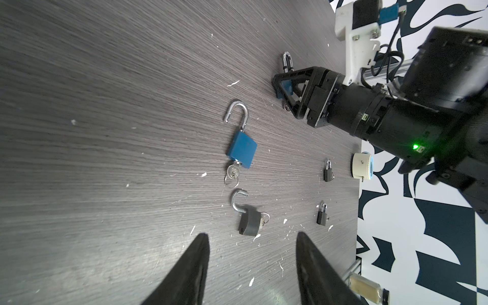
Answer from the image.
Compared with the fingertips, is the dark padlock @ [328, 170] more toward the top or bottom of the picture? top
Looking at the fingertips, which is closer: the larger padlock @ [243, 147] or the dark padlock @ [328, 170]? larger padlock
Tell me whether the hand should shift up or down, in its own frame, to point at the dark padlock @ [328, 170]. down
